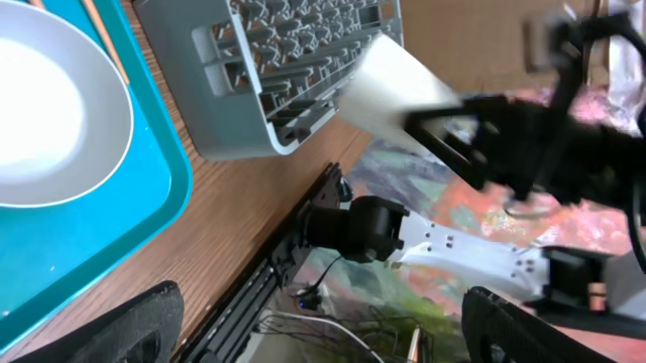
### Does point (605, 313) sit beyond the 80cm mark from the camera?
no

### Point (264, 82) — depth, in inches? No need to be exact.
Close to 17in.

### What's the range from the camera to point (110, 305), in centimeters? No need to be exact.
28cm or so.

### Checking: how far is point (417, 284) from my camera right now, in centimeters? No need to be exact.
About 126cm from the camera.

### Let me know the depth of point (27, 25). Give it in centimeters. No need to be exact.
I'd say 20cm.

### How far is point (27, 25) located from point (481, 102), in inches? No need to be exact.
Approximately 12in.

